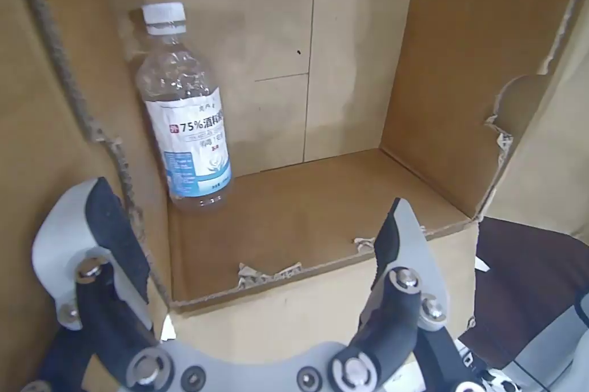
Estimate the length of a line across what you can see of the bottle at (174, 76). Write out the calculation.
Actual span ≈ 17.1 cm
Edge pixels: (152, 4), (213, 203)
Apparent span = √((213 - 152)² + (203 - 4)²) = 208 px
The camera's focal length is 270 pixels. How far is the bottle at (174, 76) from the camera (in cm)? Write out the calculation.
Distance = focal length × actual span / apparent span = 270 × 17.1 / 208 = 22.2 cm
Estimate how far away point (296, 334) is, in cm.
22.5
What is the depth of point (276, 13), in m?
0.25
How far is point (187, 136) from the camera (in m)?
0.23
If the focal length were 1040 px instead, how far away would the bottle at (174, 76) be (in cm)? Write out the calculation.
Distance = focal length × actual span / apparent span = 1040 × 17.1 / 208 = 85.5 cm
